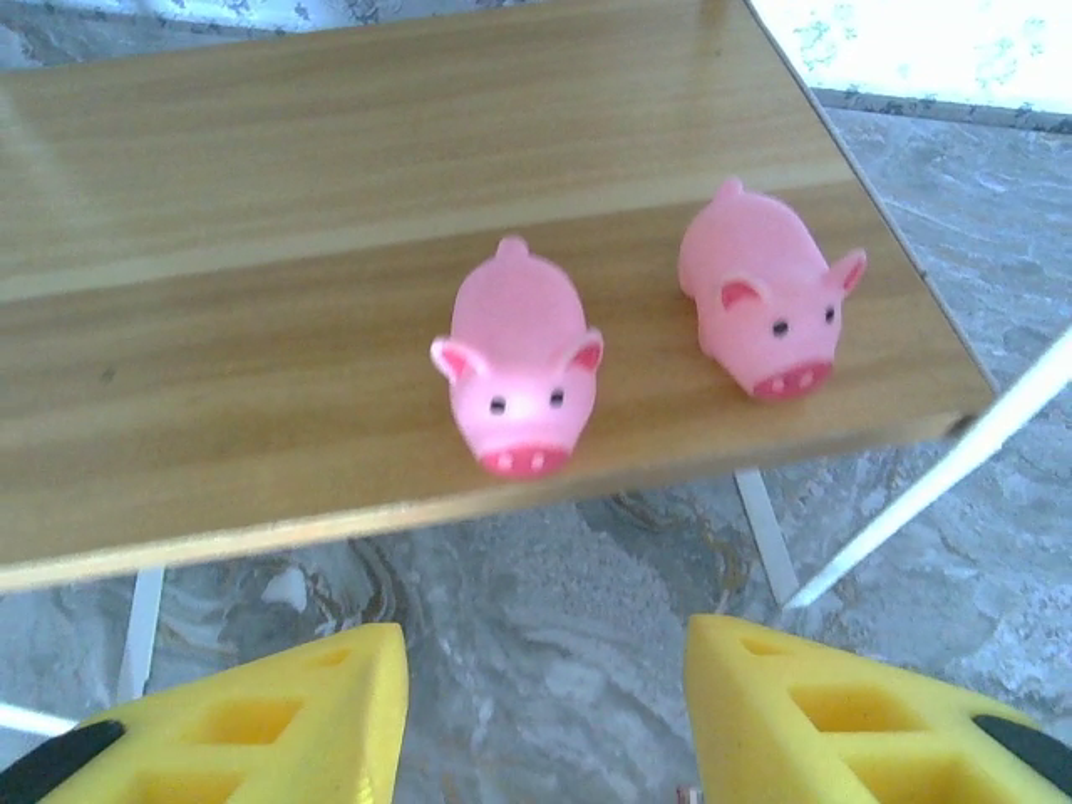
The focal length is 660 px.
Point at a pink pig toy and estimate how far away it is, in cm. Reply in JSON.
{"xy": [520, 359], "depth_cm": 12.6}
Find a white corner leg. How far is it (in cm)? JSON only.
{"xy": [1044, 381], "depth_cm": 12.5}
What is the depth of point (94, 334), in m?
0.168
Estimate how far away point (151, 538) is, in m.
0.137
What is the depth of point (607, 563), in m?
0.294
